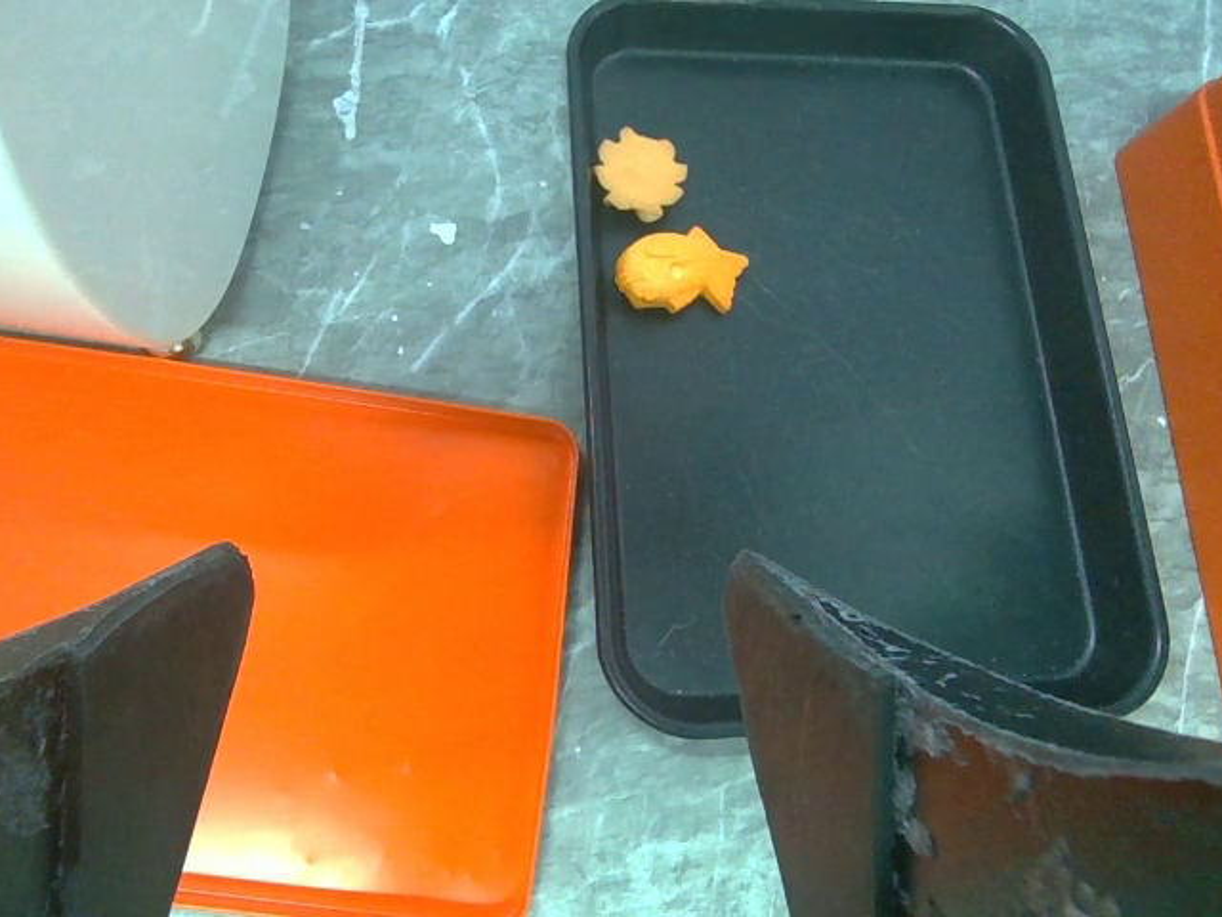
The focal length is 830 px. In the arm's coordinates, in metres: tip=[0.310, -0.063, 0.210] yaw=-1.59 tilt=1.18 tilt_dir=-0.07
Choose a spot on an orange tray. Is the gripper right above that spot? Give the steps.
Orange tray: pixel (1213, 297)
Spot straight below the gripper: (451, 643)
Gap right in the picture ~ 0.336 m
Gap up in the picture ~ 0.153 m
Picture right, in the arm's axes = (cos(yaw), sin(yaw)) = (cos(-1.59), sin(-1.59)) = (-0.019, -1.000)
Picture up, in the arm's axes = (-sin(yaw), cos(yaw)) = (1.000, -0.019)
Move = gap right * picture right + gap up * picture up = 0.336 * (-0.019, -1.000) + 0.153 * (1.000, -0.019) = (0.147, -0.339) m
Goal = tip + move = (0.310, -0.063) + (0.147, -0.339) = (0.457, -0.402) m
Length of the move = sqrt(0.147**2 + (-0.339)**2) = 0.369 m
Lined up (within 0.02 m)? 0.369 >= 0.02, so no
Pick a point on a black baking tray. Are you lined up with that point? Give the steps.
Black baking tray: pixel (865, 428)
Spot straight below the gripper: (451, 643)
Gap right in the picture ~ 0.186 m
Gap up in the picture ~ 0.099 m
Picture right, in the arm's axes = (cos(yaw), sin(yaw)) = (cos(-1.59), sin(-1.59)) = (-0.019, -1.000)
Picture up, in the arm's axes = (-sin(yaw), cos(yaw)) = (1.000, -0.019)
Move = gap right * picture right + gap up * picture up = 0.186 * (-0.019, -1.000) + 0.099 * (1.000, -0.019) = (0.095, -0.188) m
Goal = tip + move = (0.310, -0.063) + (0.095, -0.188) = (0.405, -0.251) m
Length of the move = sqrt(0.095**2 + (-0.188)**2) = 0.211 m
Lined up (within 0.02 m)? 0.211 >= 0.02, so no
